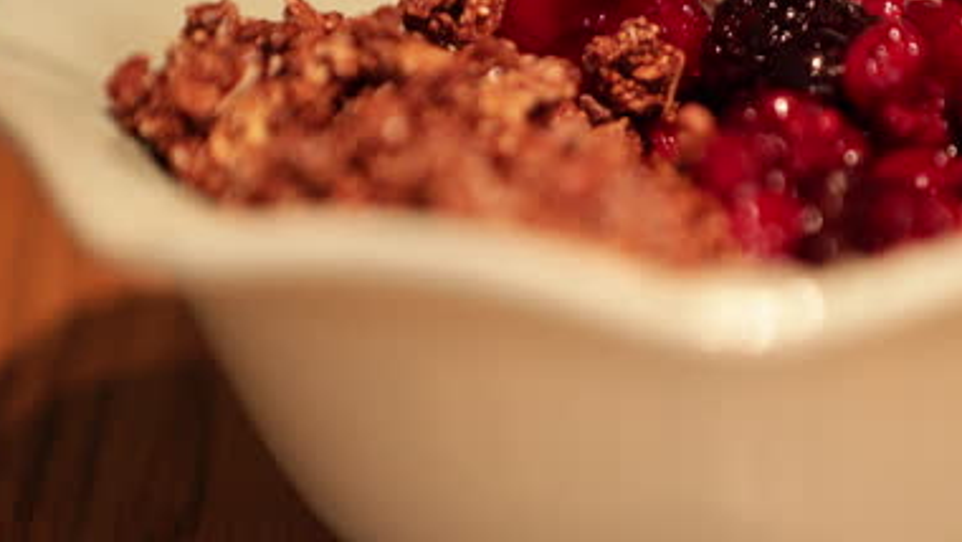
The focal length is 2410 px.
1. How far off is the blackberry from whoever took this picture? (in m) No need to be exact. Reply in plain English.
0.32 metres.
